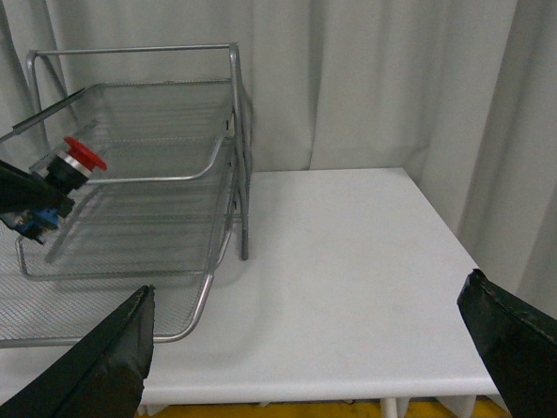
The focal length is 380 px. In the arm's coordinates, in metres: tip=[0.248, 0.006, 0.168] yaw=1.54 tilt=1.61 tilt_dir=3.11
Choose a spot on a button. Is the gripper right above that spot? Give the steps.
Button: at (73, 162)
Where the gripper would land: below the picture
Gap right in the picture ≈ -0.143 m
Gap up in the picture ≈ 0.171 m
Picture right, in the arm's axes = (cos(yaw), sin(yaw)) = (cos(1.54), sin(1.54)) = (0.031, 1.000)
Picture up, in the arm's axes = (-sin(yaw), cos(yaw)) = (-1.000, 0.031)
Move = gap right × picture right + gap up × picture up = -0.143 × (0.031, 1.000) + 0.171 × (-1.000, 0.031) = (-0.175, -0.138) m
Goal = tip + move = (0.248, 0.006) + (-0.175, -0.138) = (0.073, -0.132) m
Length of the move = √((-0.175)² + (-0.138)²) = 0.223 m
Lined up (within 0.02 m)? 0.223 ≥ 0.02, so no
